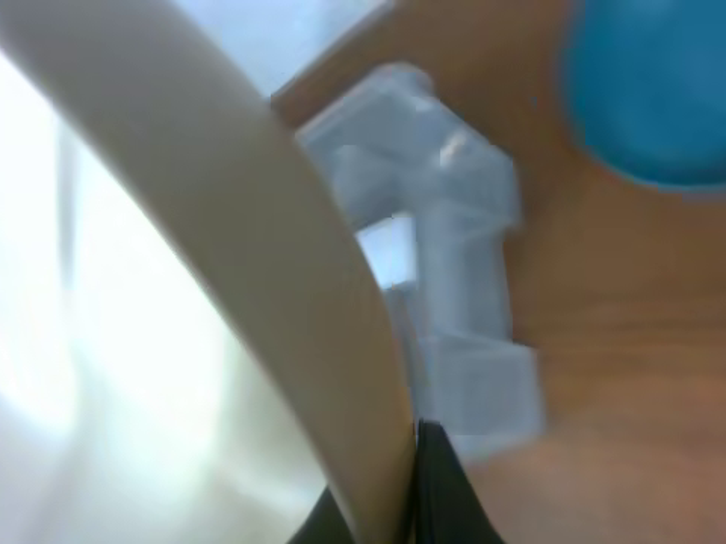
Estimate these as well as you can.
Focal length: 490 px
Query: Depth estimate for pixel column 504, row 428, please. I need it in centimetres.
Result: about 37.5 cm
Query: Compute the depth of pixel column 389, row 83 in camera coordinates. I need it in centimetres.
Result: about 35.7 cm
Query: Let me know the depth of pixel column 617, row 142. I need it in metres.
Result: about 0.354 m
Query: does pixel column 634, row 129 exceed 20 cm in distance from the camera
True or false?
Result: true
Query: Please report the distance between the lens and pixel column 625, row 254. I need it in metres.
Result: about 0.338 m
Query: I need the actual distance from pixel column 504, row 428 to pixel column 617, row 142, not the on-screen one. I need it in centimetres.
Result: about 23.3 cm
